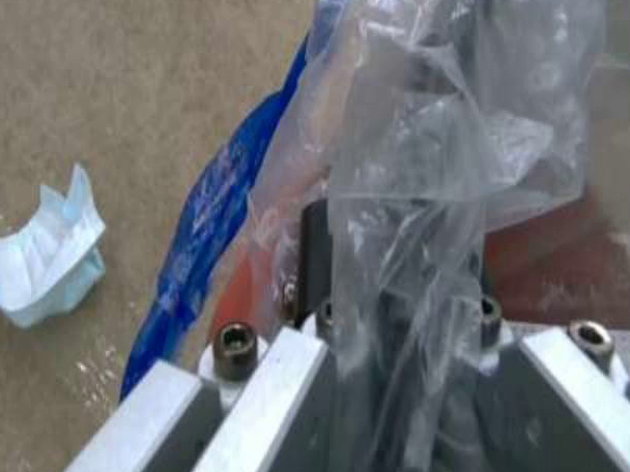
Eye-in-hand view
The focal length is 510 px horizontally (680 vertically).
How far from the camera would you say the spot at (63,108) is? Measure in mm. approximately 525mm
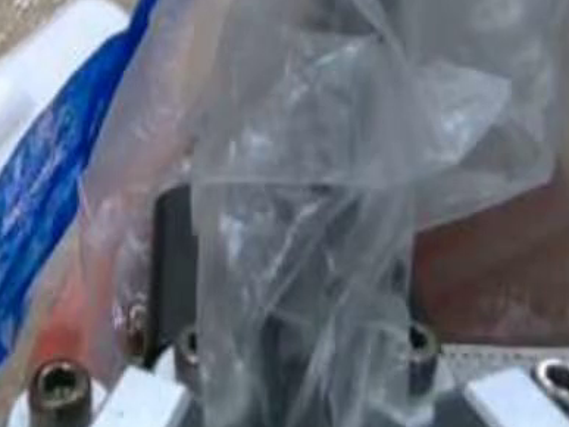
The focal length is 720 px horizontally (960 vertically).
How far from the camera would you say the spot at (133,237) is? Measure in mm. approximately 124mm
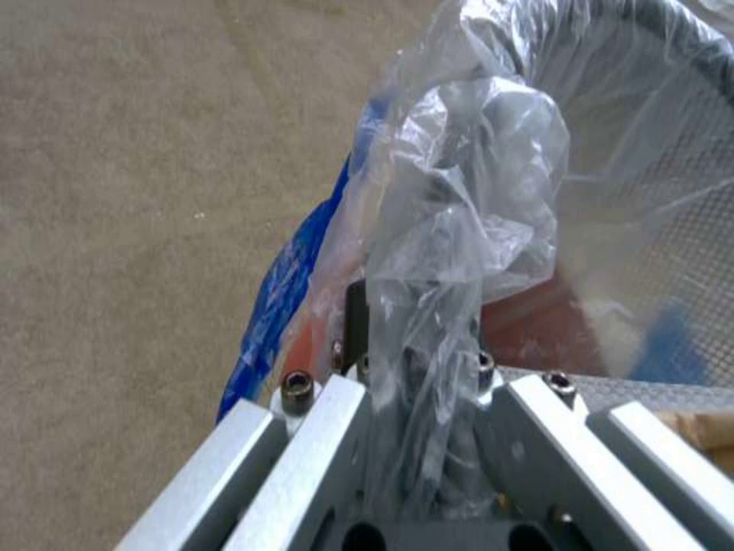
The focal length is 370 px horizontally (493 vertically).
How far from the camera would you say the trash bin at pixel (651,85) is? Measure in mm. approximately 150mm
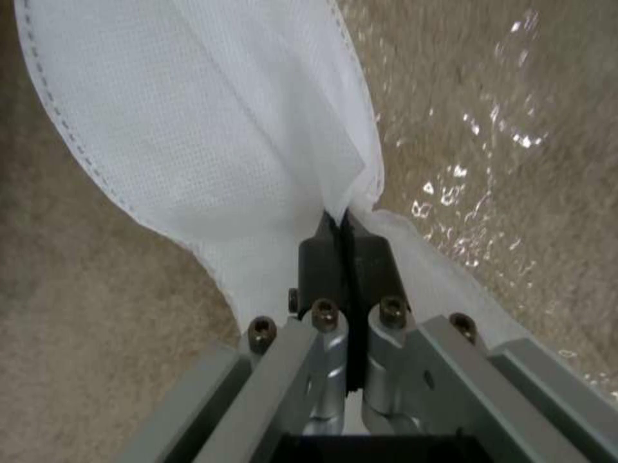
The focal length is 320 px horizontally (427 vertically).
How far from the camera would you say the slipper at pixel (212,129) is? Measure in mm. approximately 148mm
